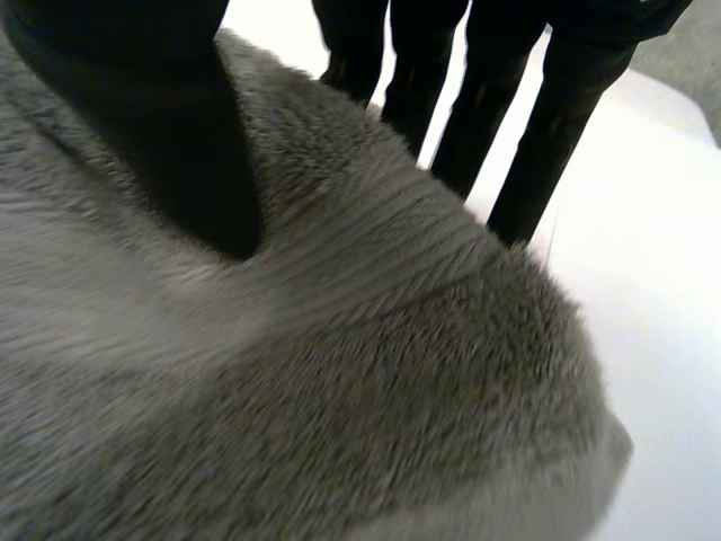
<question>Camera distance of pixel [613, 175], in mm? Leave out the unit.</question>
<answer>278</answer>
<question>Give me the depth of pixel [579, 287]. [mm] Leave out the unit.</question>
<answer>192</answer>
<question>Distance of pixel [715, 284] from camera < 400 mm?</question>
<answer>yes</answer>
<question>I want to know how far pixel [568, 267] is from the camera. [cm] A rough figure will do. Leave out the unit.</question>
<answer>20</answer>
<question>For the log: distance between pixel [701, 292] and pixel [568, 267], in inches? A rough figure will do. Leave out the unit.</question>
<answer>3</answer>
